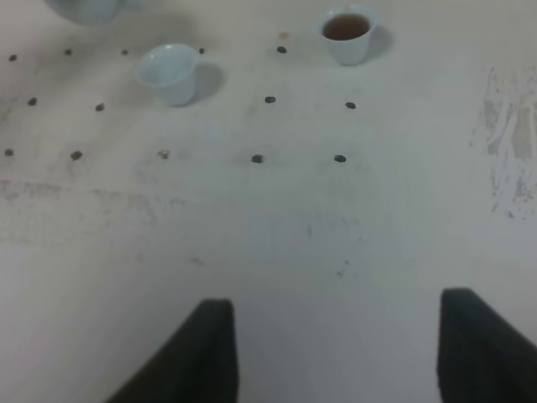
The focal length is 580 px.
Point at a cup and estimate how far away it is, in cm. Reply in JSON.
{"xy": [346, 27], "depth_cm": 54.9}
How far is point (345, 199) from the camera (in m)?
0.460
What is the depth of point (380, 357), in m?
0.374
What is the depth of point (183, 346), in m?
0.099
